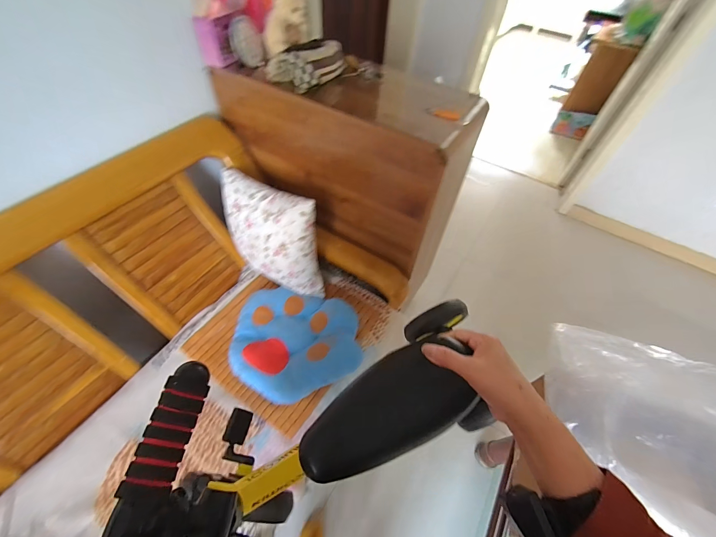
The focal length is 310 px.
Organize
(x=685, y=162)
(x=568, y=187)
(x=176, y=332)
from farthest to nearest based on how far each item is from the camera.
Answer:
1. (x=568, y=187)
2. (x=685, y=162)
3. (x=176, y=332)

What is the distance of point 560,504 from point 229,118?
117.5 centimetres

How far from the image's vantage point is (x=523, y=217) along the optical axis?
2.088m

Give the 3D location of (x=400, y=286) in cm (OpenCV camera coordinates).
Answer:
(14.2, 6.0, 104.6)

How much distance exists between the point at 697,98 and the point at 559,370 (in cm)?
166.9

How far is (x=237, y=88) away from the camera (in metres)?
0.920

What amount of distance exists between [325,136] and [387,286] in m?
0.502

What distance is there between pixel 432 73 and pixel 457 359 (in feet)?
6.950

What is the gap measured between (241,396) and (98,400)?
0.379 metres

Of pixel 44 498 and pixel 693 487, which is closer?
pixel 693 487

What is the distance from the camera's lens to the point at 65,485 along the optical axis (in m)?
0.767

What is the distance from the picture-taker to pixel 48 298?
807 mm

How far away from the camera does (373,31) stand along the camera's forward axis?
1.830 m

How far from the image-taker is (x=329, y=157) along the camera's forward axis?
921mm

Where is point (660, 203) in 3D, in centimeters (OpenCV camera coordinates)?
(172.6, -37.3, 178.4)

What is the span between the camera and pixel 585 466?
11.19 inches

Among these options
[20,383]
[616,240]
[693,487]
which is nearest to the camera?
[693,487]

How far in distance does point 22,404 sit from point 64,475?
0.205m

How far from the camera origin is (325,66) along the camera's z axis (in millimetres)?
843

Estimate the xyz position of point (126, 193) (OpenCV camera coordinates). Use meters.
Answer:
(-0.645, -0.210, 0.872)

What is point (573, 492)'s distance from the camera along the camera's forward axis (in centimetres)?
27.9

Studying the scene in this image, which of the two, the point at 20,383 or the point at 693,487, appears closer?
the point at 693,487

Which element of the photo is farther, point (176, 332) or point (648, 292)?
point (648, 292)
